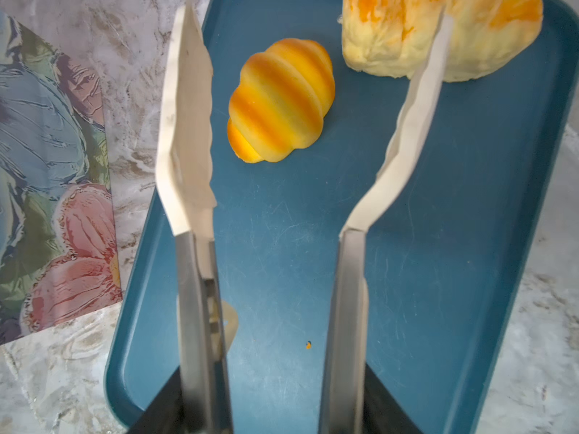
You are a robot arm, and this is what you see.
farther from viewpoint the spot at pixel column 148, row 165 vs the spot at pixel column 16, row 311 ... The spot at pixel column 148, row 165.
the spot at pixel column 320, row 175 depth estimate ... 19.2 cm.
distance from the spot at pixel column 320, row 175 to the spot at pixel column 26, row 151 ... 20.9 cm.
